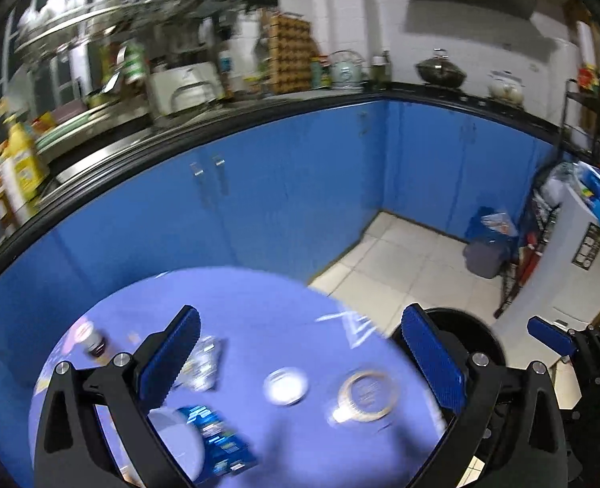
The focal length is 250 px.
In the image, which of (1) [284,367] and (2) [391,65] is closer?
(1) [284,367]

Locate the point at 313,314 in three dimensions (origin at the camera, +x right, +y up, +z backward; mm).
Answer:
(18, -89, -305)

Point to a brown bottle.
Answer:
[96,342]

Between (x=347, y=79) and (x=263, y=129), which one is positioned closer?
(x=263, y=129)

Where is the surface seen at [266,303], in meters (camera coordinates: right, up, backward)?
(-0.046, -0.080, -0.325)

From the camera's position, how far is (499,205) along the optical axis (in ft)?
3.162

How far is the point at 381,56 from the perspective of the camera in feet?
3.954

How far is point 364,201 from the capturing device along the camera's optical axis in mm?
1251

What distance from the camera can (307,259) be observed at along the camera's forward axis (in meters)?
1.023

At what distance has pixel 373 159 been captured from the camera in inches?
46.58

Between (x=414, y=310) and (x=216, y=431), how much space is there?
207mm

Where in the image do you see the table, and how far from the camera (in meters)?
[241, 304], 0.326 meters

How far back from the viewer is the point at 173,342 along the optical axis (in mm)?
82

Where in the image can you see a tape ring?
[367,392]

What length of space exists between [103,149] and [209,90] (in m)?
0.493

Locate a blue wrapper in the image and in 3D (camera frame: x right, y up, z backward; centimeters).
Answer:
[222,436], at (-7.1, -17.6, -16.5)

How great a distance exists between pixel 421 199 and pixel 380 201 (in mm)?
270

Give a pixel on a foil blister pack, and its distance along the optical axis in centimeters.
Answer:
(204,364), 24.1 centimeters

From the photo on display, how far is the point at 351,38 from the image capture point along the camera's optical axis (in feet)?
3.883

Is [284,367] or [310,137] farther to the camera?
[310,137]

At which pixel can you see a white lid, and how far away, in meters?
(285, 386), 0.224 meters

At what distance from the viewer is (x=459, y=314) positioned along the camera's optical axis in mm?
341

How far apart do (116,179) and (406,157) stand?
1.334 metres
